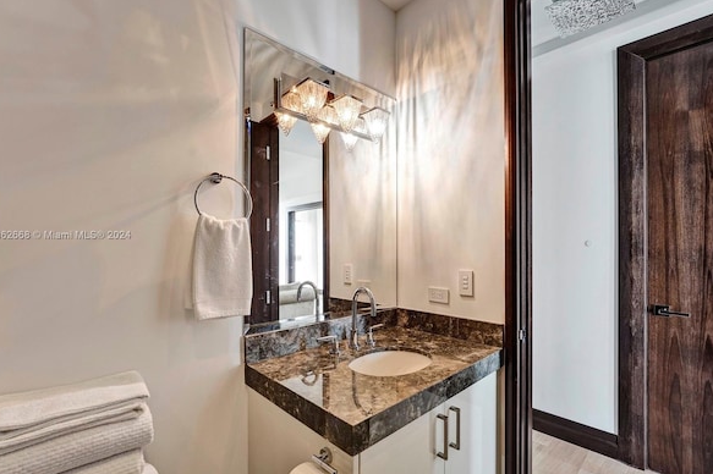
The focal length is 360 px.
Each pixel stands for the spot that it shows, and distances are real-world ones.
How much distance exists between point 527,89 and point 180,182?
1.46m

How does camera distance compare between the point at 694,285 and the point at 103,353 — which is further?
the point at 694,285

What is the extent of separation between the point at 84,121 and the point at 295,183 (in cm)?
74

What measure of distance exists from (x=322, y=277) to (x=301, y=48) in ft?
3.32

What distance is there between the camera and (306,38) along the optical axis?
1555 mm

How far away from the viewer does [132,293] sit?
1.09 metres

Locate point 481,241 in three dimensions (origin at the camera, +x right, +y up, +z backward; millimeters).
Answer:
(571, -19, -1624)

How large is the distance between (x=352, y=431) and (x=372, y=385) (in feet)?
0.89

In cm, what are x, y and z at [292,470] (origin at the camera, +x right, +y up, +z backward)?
(-18, -66, -101)

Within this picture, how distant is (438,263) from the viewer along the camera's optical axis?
1786mm

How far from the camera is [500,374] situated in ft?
4.96

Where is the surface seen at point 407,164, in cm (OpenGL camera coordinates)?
(28, 39, -193)

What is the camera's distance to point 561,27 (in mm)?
2045

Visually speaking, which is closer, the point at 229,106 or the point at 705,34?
the point at 229,106

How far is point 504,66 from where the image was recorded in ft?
5.04

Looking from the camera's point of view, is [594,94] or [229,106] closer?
[229,106]

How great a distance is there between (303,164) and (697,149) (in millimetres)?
2009

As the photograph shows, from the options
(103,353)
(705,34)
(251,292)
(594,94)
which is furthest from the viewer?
(594,94)

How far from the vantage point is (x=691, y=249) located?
1819mm

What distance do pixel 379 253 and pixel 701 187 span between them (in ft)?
5.51

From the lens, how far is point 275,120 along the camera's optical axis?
1468 millimetres

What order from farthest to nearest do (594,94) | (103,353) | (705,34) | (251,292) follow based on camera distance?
(594,94) > (705,34) > (251,292) > (103,353)

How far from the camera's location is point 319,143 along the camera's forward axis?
166 centimetres
